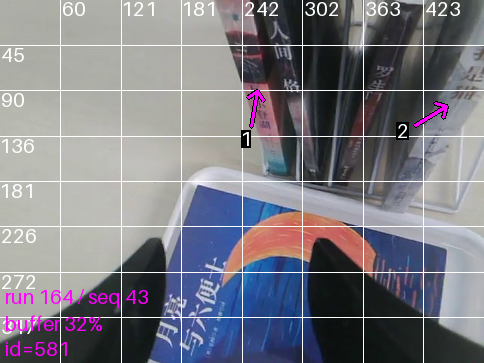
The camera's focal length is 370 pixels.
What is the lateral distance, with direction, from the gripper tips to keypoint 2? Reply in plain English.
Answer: The lateral move that lines the hand up with keypoint 2 is 100 mm to the right.
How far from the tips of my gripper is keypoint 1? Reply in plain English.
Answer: The Euclidean distance from the gripper fingertips to keypoint 1 is 133 mm.
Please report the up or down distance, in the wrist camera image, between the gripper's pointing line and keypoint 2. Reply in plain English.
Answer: To line the gripper up with keypoint 2 in its own frame, it must move 36 mm up.
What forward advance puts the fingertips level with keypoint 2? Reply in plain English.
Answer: For the fingertips to be even with keypoint 2, the arm must advance 77 mm.
